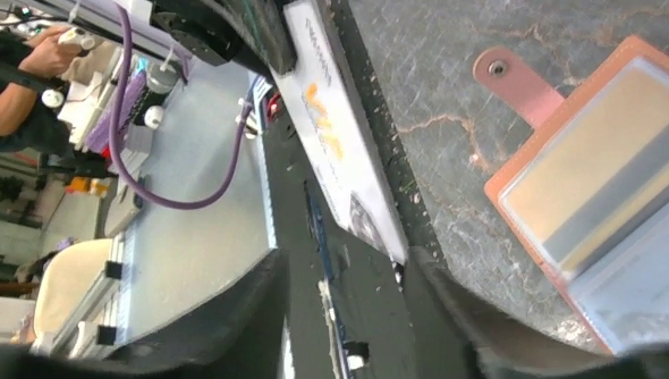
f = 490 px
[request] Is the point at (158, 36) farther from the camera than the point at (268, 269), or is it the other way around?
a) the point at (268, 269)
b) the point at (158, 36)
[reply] b
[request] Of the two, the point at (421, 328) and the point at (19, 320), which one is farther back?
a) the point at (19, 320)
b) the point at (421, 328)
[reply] a
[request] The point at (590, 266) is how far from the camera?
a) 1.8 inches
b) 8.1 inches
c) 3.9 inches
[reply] b
